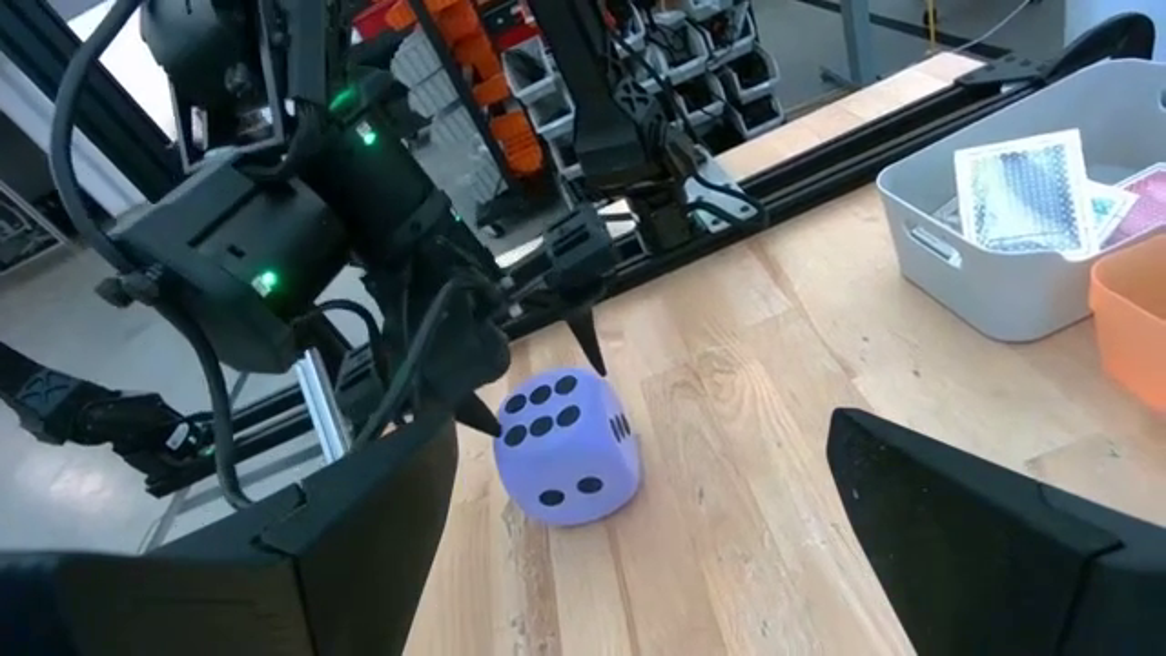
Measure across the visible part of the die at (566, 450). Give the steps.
Real size: about 10.4 cm
Opposite edges: (547, 373), (584, 523)
Size in pixels = sqrt((584 - 547)^2 + (523 - 373)^2) = 154 px
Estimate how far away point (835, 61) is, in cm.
258.3
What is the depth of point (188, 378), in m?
2.825
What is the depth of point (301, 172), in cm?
25.8
